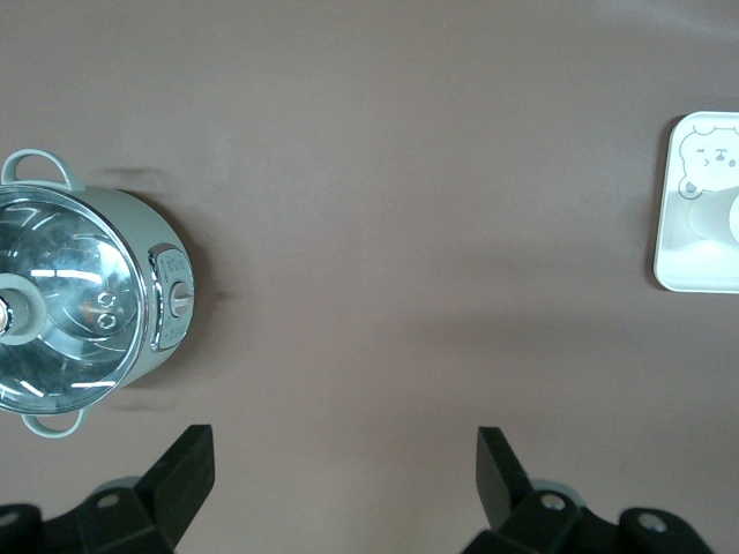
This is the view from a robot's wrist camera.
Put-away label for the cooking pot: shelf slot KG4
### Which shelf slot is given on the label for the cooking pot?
KG4

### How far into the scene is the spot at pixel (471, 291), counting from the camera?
22.9 inches.

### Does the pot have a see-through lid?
Yes, it does

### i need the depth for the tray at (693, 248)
22.1 inches.

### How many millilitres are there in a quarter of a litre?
250 millilitres

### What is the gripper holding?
Nothing

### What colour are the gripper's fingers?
Black

